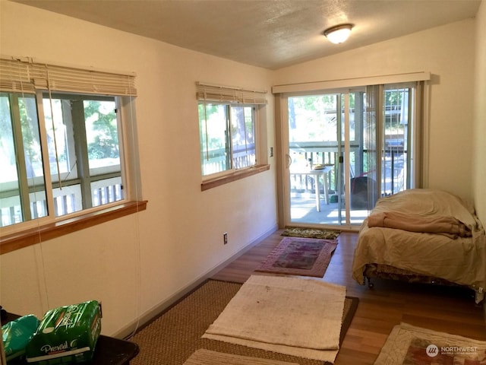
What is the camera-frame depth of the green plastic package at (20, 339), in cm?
126.5
